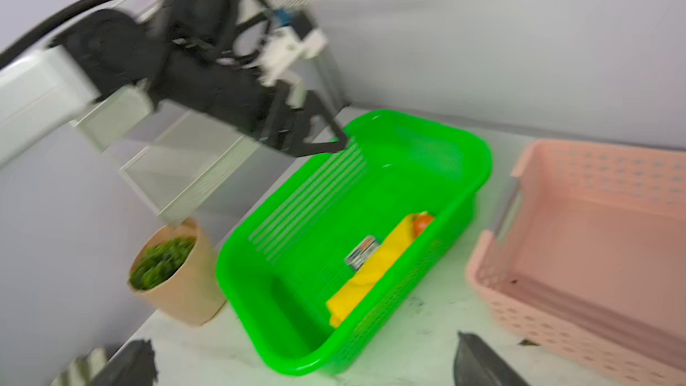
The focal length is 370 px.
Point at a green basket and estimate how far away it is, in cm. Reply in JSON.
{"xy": [409, 165], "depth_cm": 64.4}
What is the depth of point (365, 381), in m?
0.433
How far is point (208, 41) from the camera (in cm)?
35.9
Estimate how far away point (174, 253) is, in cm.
61.1
